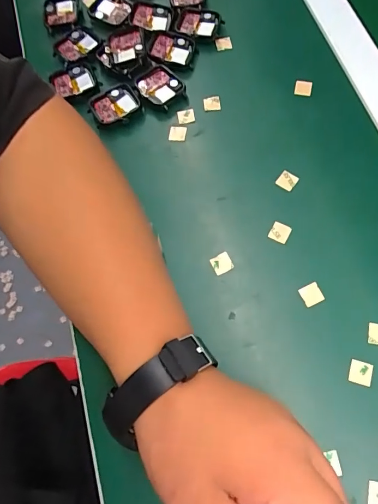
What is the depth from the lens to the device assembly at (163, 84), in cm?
36.3
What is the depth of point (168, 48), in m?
0.368
